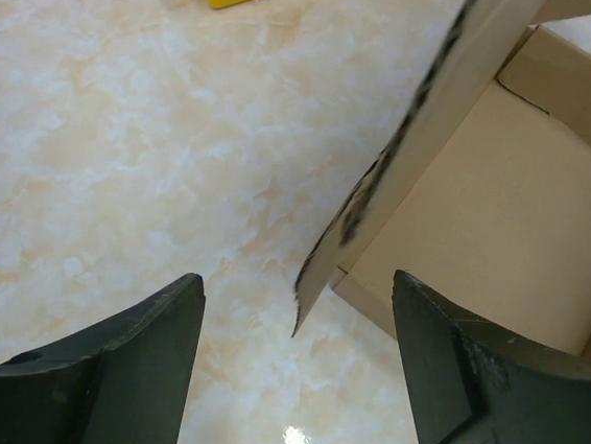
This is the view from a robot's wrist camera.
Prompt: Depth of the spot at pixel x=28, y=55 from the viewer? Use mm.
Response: 361 millimeters.

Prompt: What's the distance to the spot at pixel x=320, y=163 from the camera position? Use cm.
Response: 34.8 centimeters.

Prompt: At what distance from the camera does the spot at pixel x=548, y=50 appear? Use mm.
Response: 332 millimeters.

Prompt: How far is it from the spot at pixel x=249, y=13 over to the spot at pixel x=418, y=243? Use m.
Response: 0.273 meters.

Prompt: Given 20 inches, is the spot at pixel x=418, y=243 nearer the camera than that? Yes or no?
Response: Yes.

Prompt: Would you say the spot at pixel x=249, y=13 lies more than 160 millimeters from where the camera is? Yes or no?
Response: Yes.

